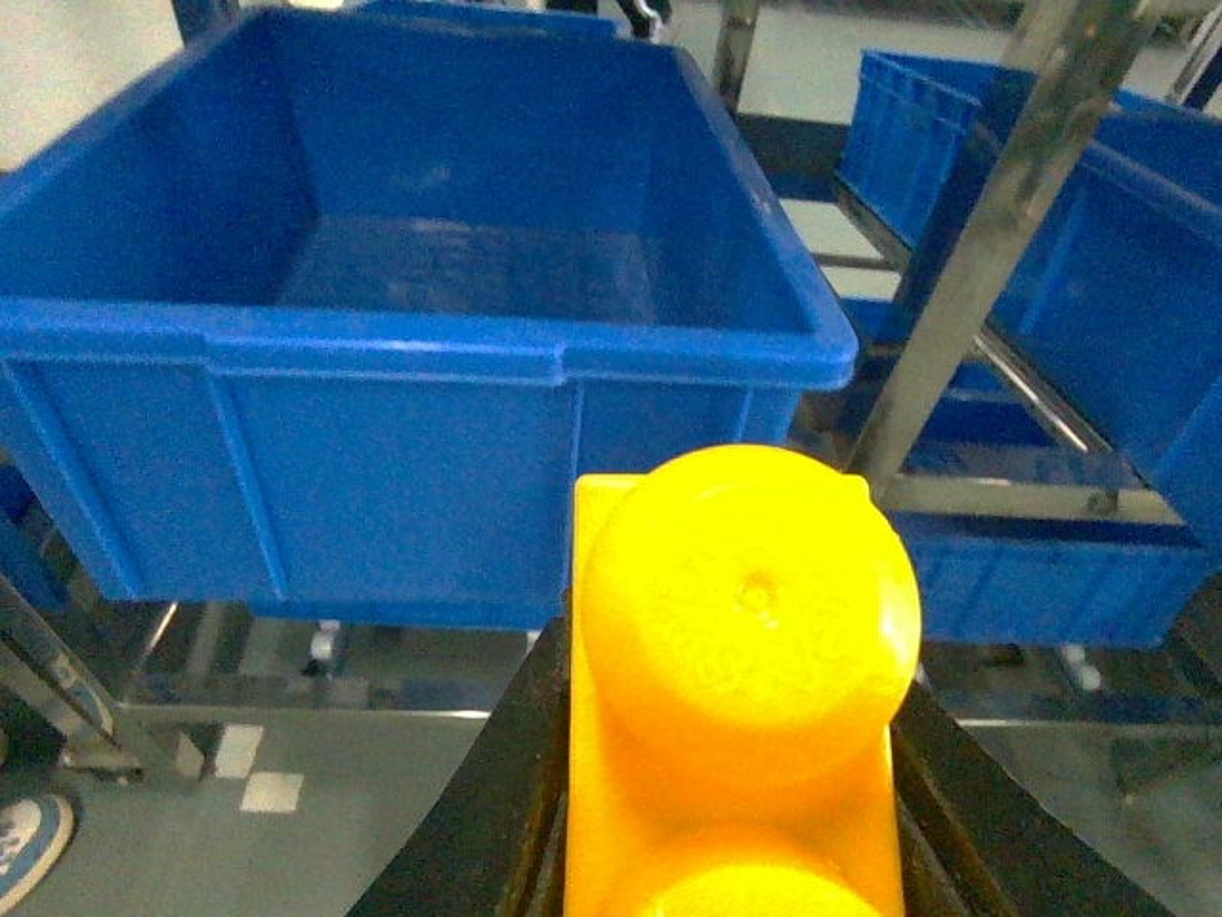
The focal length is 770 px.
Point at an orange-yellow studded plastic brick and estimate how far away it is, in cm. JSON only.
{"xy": [749, 610], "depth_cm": 6.3}
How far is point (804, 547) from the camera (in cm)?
6.4
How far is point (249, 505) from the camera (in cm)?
32.0
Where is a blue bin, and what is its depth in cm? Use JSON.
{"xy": [367, 277], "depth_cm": 64.3}
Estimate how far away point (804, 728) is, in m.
0.06
